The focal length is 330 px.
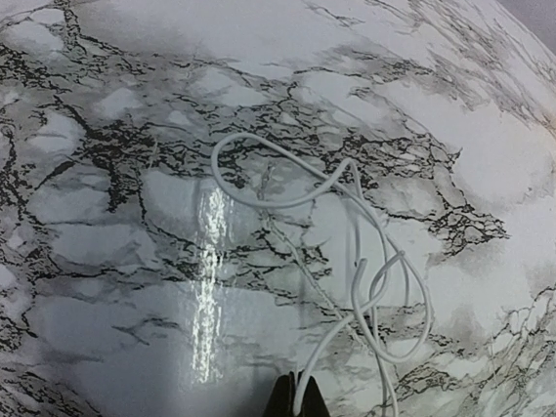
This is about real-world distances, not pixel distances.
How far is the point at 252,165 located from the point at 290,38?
6.9 centimetres

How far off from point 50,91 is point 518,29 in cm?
46.0

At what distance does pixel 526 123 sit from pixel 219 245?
0.836 ft

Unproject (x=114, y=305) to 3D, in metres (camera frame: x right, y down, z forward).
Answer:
(-0.048, 0.028, 0.086)

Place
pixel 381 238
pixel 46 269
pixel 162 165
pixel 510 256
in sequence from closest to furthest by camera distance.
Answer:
1. pixel 46 269
2. pixel 162 165
3. pixel 381 238
4. pixel 510 256

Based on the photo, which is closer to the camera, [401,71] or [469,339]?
[469,339]

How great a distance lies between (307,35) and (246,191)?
0.286 feet

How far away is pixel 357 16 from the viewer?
0.532ft

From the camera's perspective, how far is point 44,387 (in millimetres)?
70

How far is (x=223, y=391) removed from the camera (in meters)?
0.09

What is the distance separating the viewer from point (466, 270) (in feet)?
0.45

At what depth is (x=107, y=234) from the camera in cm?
9.1

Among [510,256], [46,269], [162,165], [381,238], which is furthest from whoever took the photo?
[510,256]

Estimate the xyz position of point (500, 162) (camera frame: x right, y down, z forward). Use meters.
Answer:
(0.139, -0.030, 0.173)

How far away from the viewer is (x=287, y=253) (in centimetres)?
10.9

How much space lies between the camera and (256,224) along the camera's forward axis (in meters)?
0.11

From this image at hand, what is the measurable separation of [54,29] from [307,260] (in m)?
0.14

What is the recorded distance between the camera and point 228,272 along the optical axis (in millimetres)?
100

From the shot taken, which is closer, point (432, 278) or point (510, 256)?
point (432, 278)

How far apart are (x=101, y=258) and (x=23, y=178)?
3.9cm

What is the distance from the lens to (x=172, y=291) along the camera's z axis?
0.305 ft

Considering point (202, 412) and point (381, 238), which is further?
point (381, 238)

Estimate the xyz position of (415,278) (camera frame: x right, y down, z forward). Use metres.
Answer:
(0.056, 0.028, 0.124)
